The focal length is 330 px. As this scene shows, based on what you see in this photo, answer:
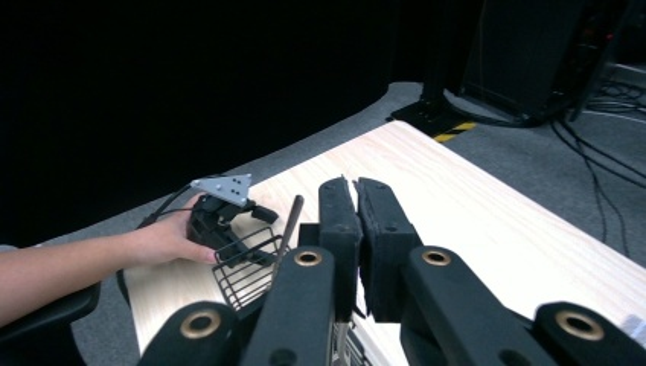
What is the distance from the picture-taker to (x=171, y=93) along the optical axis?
113.1 cm

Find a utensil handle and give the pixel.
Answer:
(293,218)

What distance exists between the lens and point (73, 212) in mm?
1182

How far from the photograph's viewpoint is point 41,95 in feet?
3.083

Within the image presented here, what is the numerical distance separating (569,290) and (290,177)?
17.93 inches

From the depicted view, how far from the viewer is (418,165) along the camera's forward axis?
0.621m

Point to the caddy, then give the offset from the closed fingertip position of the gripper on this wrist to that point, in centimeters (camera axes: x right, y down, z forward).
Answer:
(238, 275), offset (-13.0, 12.7, 36.6)

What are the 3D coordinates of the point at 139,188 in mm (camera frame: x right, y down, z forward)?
(-704, 22, 1268)

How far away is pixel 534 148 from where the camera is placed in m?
1.547

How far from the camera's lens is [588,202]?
1295mm

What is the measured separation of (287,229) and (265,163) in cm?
121.0

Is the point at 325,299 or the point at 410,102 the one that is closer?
the point at 325,299

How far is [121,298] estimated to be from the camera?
1222mm

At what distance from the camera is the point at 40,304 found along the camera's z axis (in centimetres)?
38.8

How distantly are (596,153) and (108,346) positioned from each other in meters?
2.104

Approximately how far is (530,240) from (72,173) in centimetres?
130.5

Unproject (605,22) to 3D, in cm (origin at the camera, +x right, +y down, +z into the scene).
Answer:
(129.5, -73.4, 150.7)

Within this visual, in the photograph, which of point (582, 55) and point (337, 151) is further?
point (582, 55)

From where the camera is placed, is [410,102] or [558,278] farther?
[410,102]
